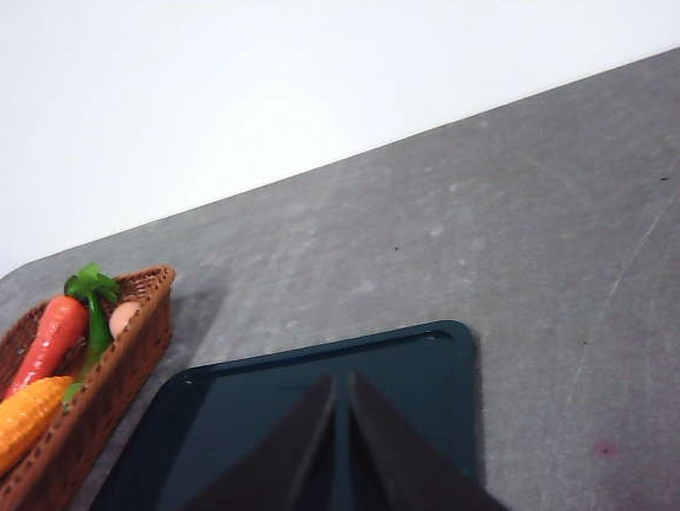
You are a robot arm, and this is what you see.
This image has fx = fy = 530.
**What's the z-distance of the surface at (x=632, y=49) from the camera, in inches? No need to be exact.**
24 inches.

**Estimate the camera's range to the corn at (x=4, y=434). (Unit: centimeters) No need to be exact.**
The camera is 43 centimeters from the corn at (x=4, y=434).

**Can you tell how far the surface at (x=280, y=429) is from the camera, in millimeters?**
About 92 millimeters.

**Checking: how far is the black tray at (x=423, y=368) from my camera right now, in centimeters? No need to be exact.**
35 centimeters, roughly.

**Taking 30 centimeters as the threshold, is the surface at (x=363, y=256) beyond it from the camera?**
yes

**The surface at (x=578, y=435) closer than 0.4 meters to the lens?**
yes

